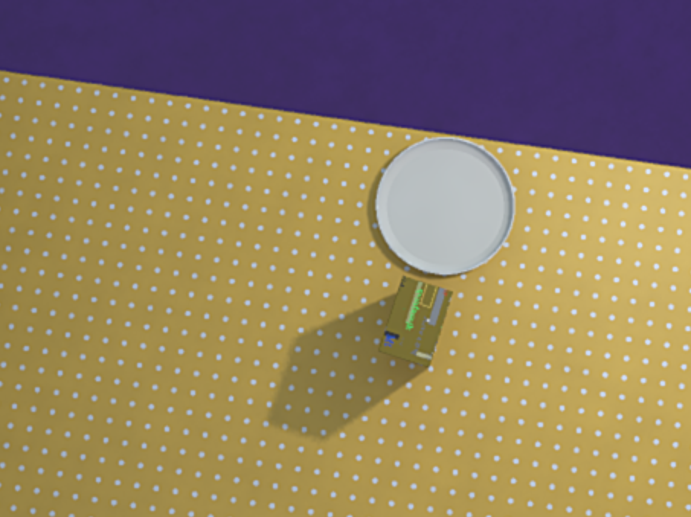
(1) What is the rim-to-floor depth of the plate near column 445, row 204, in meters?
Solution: 0.014
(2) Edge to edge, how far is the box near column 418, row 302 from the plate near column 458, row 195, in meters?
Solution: 0.026
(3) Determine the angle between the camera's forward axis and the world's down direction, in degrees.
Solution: 8
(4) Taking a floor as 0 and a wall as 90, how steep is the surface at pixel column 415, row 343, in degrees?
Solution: 0
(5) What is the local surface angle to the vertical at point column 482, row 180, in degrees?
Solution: 90
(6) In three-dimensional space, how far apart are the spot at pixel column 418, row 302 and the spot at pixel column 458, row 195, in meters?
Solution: 0.233
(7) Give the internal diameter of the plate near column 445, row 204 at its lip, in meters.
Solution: 0.172
